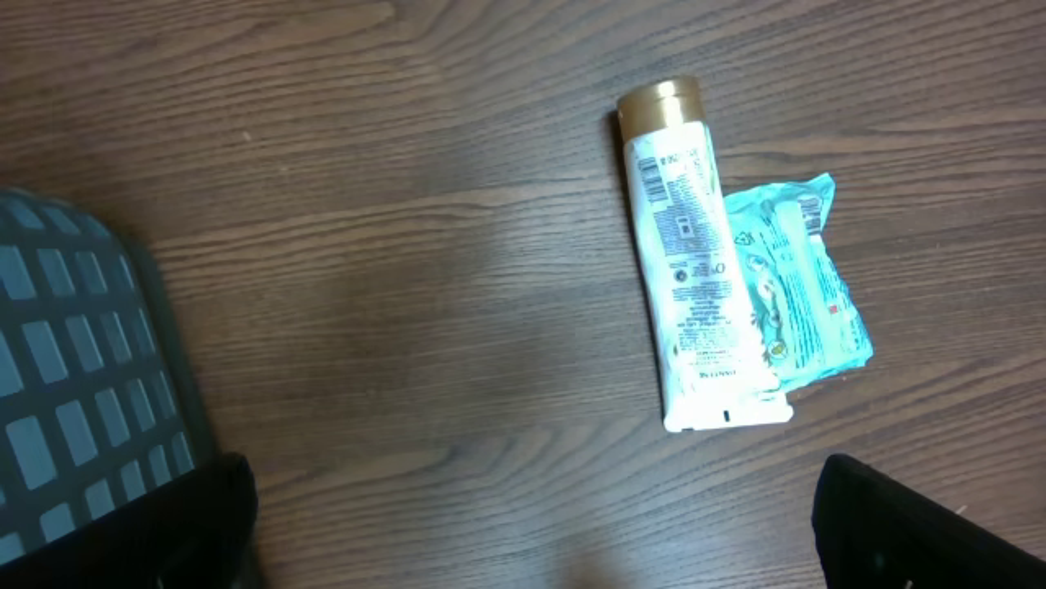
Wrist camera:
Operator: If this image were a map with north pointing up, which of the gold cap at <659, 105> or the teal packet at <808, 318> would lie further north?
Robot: the gold cap
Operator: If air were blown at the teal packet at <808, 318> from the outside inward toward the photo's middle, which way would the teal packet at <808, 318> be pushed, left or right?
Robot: left
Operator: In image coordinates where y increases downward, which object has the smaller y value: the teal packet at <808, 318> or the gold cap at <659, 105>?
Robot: the gold cap
